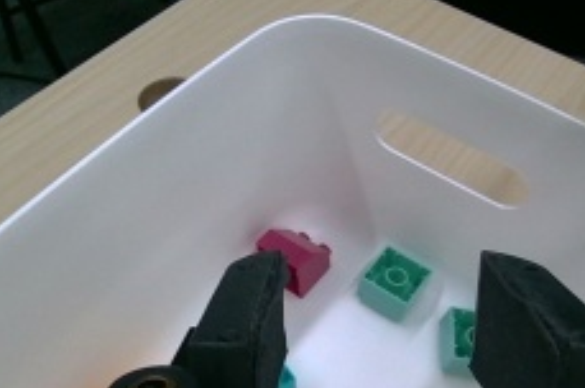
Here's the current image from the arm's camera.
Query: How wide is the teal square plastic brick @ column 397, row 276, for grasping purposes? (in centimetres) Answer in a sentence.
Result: The teal square plastic brick @ column 397, row 276 is approximately 3.1 cm in width.
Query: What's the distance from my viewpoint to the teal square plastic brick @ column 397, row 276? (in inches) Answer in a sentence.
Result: The distance between the lens and the teal square plastic brick @ column 397, row 276 is 12.9 in.
